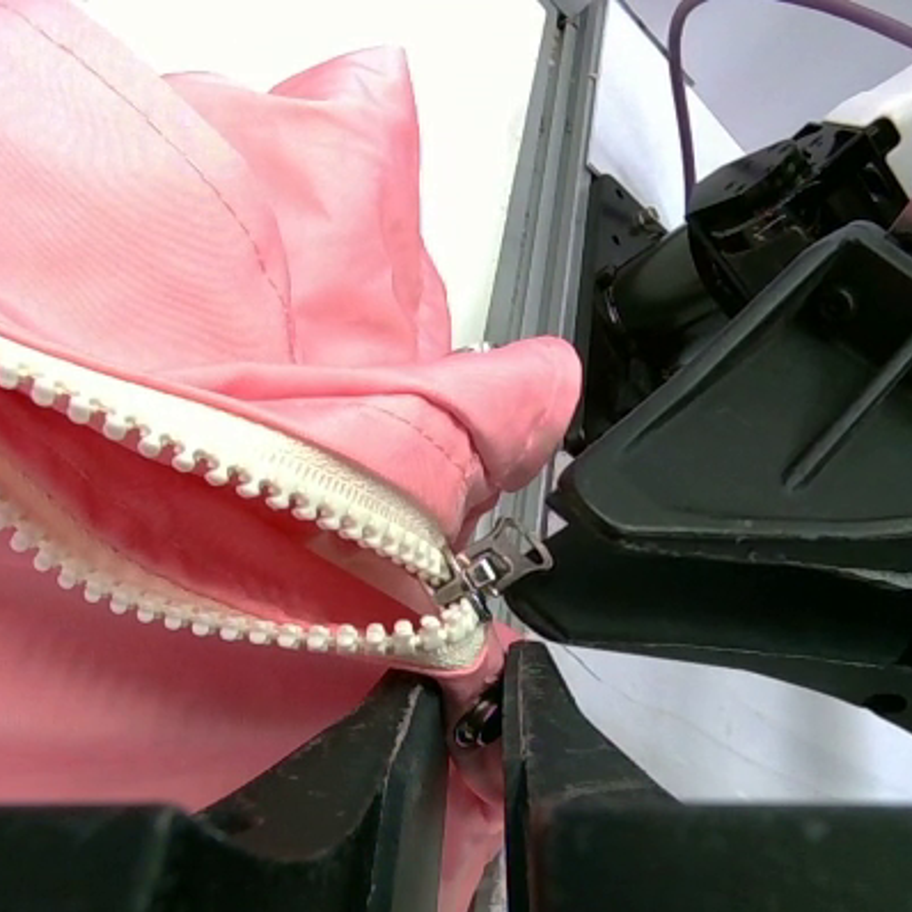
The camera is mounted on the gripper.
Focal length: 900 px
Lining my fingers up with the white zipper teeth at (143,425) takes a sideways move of 35 millimeters left.
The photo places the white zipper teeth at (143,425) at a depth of 98 millimeters.
